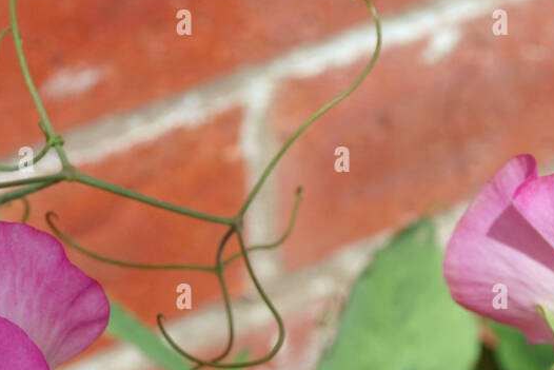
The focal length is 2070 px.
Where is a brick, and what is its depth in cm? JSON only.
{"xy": [146, 228], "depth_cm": 63.4}
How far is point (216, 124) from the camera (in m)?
0.643
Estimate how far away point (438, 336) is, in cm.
62.3
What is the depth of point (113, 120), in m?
0.617
